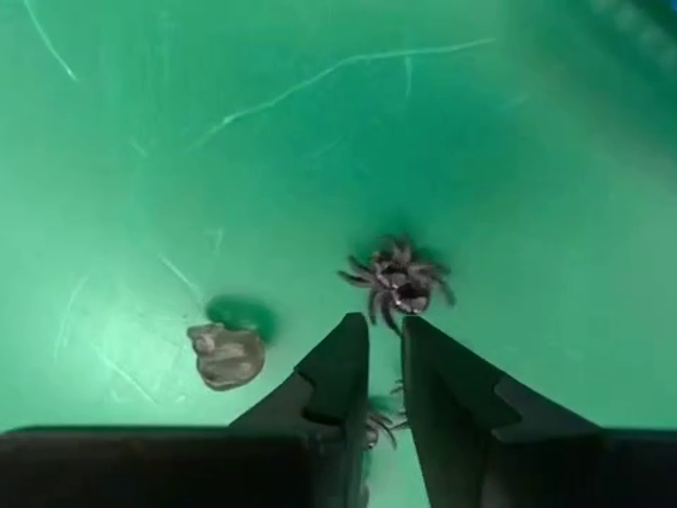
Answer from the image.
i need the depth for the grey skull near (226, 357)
About 133 mm.
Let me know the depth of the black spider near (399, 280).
About 120 mm.
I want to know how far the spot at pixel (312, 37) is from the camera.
About 101 mm.
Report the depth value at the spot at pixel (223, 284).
About 133 mm.
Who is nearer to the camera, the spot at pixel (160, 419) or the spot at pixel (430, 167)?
The spot at pixel (430, 167).
